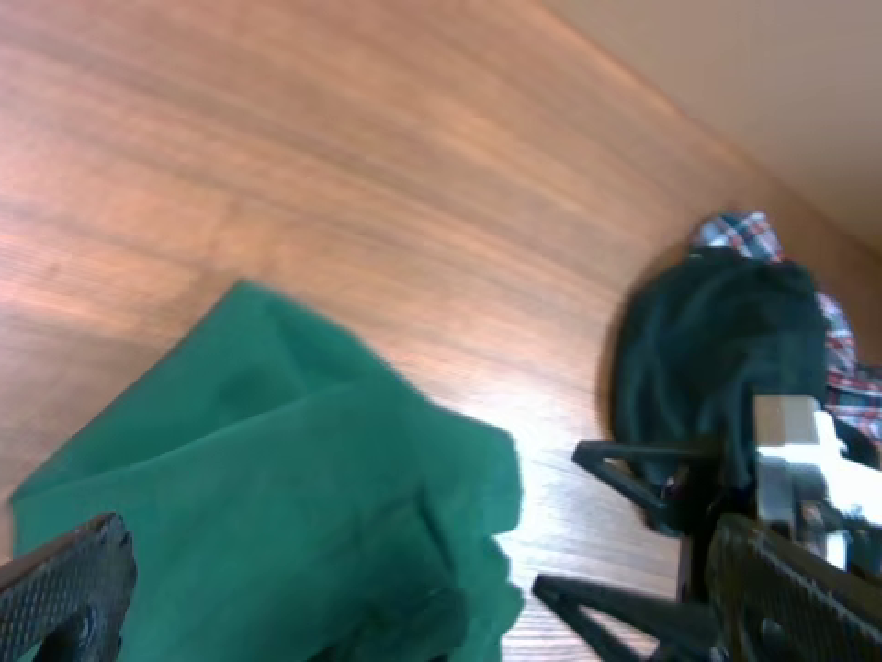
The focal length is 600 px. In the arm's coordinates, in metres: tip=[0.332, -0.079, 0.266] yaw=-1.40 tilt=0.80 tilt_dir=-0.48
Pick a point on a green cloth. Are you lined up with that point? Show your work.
Green cloth: pixel (316, 497)
Where the gripper would land if lowered vertically: (160, 457)
Error right in the picture ≈ 0.091 m
Error up in the picture ≈ -0.026 m
Picture right, in the arm's axes = (cos(yaw), sin(yaw)) = (cos(-1.40), sin(-1.40)) = (0.170, -0.985)
Picture up, in the arm's axes = (-sin(yaw), cos(yaw)) = (0.985, 0.170)
Move = error right × picture right + error up × picture up = 0.091 × (0.170, -0.985) + (-0.026) × (0.985, 0.170) = (-0.010, -0.094) m
New position = tip + move = (0.332, -0.079) + (-0.010, -0.094) = (0.322, -0.173) m
Length of the move = √((-0.010)² + (-0.094)²) = 0.095 m
Lined up (within 0.02 m)? 0.095 ≥ 0.02, so no
